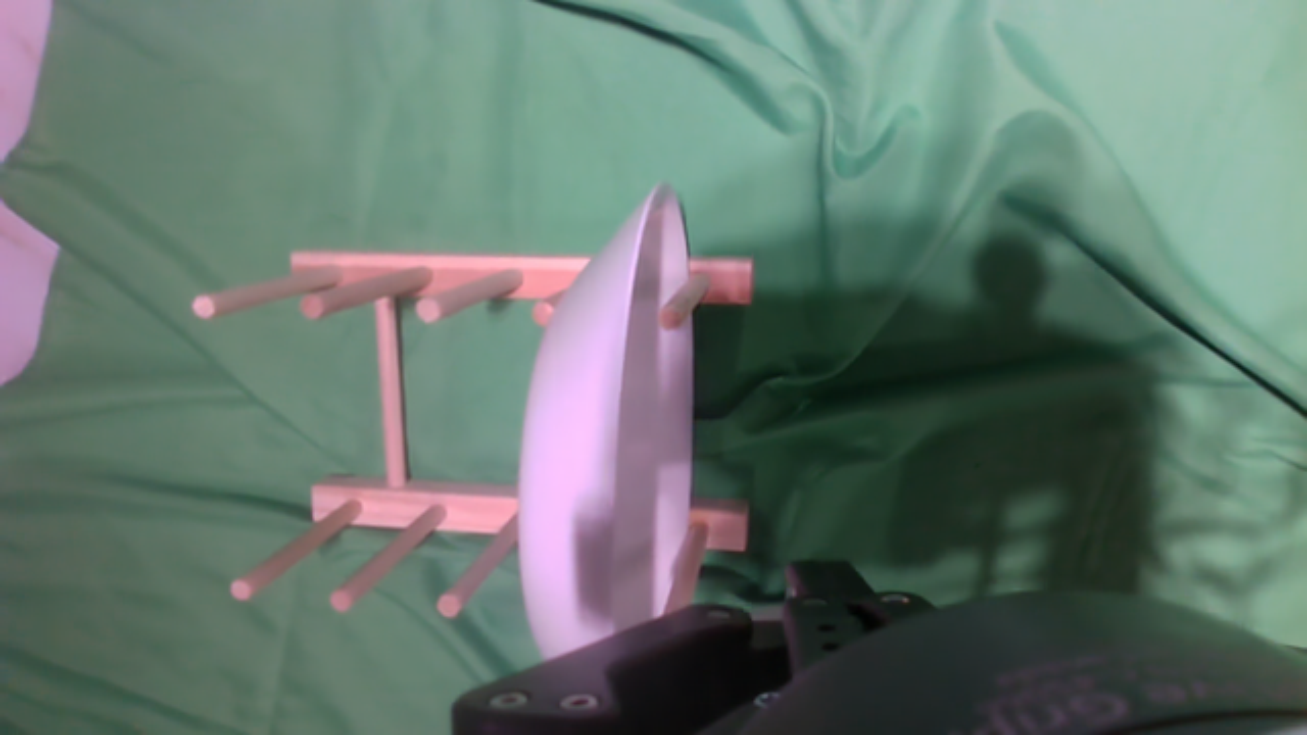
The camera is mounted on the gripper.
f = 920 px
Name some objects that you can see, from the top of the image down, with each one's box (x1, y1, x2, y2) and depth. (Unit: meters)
- green cloth: [0, 0, 1307, 733]; 0.391 m
- white plate: [519, 186, 692, 657]; 0.231 m

